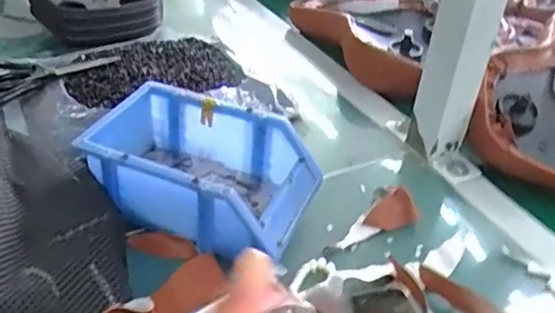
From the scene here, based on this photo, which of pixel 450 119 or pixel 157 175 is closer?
pixel 157 175

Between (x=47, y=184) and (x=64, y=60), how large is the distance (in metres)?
0.291

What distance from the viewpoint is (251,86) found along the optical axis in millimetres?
695

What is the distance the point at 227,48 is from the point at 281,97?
0.133 meters

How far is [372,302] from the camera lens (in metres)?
0.450

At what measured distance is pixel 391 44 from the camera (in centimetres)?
76.1

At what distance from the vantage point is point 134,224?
0.508m

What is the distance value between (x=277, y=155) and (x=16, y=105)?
315 millimetres

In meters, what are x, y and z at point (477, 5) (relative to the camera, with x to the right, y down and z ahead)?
(0.173, -0.131, 0.531)

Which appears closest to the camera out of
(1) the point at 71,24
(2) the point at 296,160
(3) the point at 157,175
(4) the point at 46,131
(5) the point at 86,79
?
(3) the point at 157,175

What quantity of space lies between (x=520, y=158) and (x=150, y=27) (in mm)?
510

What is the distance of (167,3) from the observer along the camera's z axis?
37.81 inches

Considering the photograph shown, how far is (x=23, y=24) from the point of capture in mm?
847

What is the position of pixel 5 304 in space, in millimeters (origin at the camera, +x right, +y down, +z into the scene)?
(-168, 91, 371)

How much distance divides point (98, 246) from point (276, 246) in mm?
131

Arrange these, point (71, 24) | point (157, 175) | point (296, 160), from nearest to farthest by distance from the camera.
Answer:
point (157, 175) → point (296, 160) → point (71, 24)

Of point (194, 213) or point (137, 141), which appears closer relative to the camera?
point (194, 213)

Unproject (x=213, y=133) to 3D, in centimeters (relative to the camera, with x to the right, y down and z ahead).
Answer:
(-6.0, -2.1, 56.5)

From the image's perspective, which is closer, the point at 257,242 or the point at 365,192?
the point at 257,242

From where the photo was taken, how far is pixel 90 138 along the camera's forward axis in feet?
1.609

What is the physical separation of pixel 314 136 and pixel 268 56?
0.587 ft

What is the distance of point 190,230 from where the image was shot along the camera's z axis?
48.9 centimetres

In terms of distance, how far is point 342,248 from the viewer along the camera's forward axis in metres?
0.514
